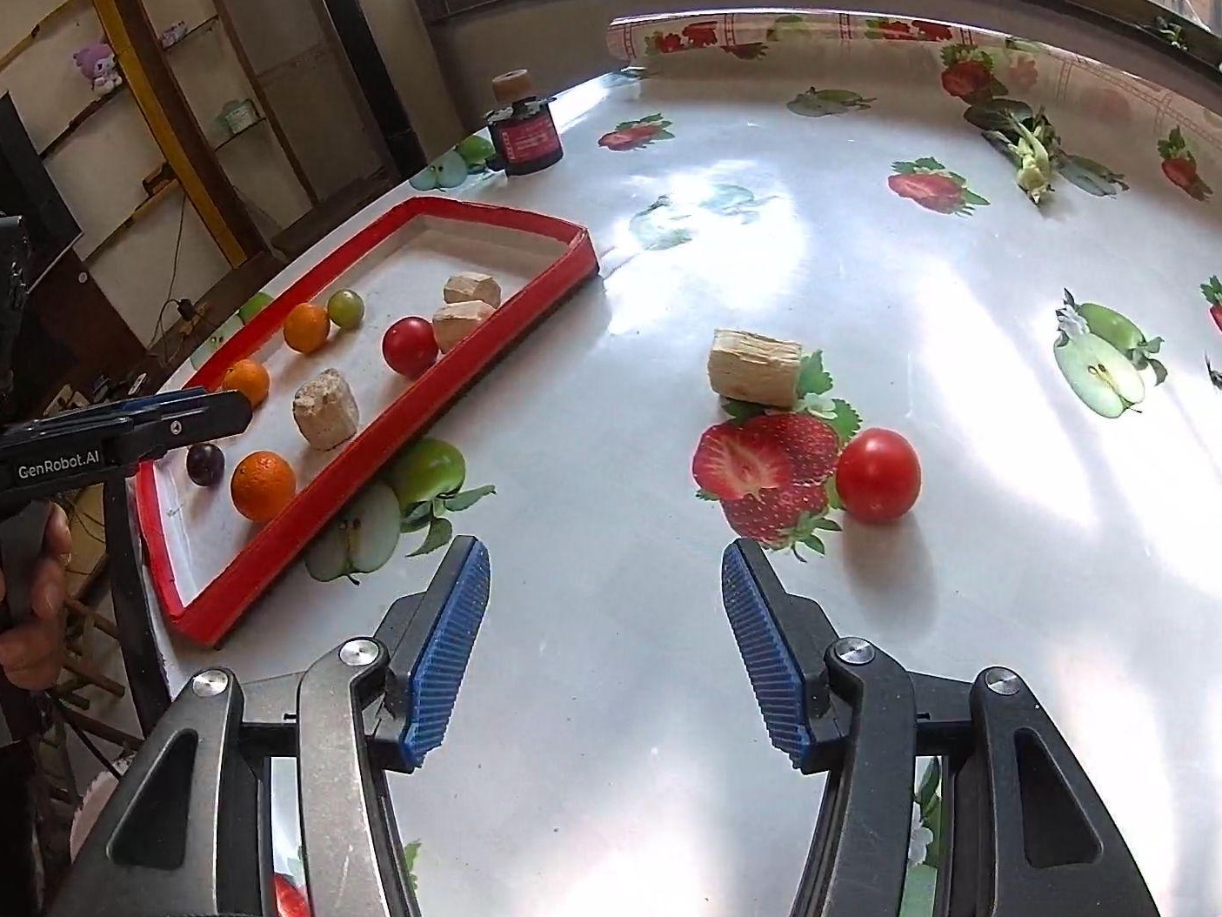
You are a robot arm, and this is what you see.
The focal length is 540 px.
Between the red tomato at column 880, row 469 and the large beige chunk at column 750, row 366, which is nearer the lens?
red tomato

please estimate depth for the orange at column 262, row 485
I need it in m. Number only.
0.220

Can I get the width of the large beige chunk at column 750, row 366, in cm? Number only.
3.6

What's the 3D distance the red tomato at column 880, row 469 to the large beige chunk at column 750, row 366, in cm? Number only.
6.7

